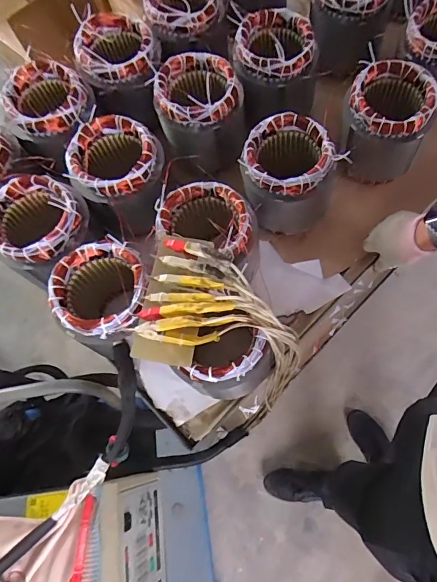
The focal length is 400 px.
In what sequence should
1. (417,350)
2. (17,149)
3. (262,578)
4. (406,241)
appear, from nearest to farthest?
(406,241) → (17,149) → (262,578) → (417,350)

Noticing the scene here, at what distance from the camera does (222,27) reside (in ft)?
2.550

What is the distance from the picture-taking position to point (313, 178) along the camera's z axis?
616 mm

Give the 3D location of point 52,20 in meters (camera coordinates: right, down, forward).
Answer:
(-0.642, -1.059, 1.690)

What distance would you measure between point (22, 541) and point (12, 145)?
2.062 feet

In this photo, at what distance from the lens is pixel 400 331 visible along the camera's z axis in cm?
158.0

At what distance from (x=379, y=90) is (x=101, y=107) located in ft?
1.764

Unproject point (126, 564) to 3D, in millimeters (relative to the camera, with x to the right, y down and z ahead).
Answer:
(-127, 385, 561)

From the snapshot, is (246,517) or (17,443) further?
(246,517)

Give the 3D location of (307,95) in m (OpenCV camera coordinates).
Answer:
(0.202, -0.436, 0.895)

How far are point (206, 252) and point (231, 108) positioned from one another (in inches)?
13.42

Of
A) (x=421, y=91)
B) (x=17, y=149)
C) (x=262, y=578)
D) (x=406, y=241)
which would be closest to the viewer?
(x=406, y=241)

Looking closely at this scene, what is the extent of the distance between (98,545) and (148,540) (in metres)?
0.142

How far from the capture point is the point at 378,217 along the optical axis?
29.61 inches

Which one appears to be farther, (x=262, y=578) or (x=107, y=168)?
(x=262, y=578)

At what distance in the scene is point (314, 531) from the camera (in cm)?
130.6

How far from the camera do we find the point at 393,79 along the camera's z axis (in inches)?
27.91

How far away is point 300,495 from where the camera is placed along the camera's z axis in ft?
4.231

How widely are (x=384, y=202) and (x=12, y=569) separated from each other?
836mm

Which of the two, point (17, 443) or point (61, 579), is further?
point (17, 443)

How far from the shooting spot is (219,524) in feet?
4.275

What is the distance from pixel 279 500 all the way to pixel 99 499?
986mm

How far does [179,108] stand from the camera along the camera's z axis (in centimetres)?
69.5
